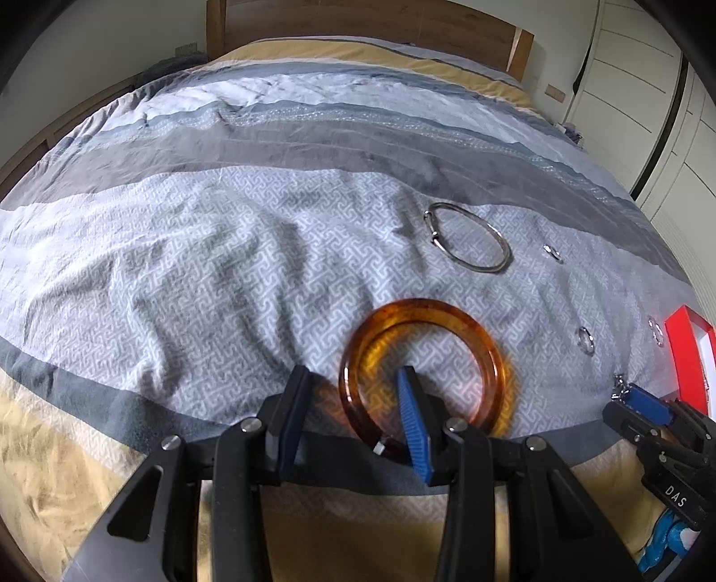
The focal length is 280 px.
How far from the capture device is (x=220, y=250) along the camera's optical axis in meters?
0.135

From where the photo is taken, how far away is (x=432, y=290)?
140 mm

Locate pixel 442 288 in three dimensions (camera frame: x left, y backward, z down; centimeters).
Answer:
(-4.7, -14.2, -0.7)

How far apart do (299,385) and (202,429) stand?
0.044m

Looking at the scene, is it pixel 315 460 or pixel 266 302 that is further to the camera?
pixel 266 302

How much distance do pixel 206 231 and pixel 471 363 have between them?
6.30 inches

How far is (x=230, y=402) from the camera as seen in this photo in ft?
0.308

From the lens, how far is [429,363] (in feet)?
0.378

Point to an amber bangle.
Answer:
(425,363)

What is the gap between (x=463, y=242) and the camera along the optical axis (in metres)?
0.172

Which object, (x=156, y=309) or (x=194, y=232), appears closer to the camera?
(x=156, y=309)

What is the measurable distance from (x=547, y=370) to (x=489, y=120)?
1.818 ft

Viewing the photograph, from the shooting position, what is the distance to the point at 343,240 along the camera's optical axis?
0.152 metres

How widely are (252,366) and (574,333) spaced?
0.190m

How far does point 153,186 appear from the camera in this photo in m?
0.172

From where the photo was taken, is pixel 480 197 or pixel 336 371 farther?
pixel 480 197

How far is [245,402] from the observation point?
9.5 cm

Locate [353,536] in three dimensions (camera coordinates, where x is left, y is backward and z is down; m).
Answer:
(0.000, -0.071, 0.083)
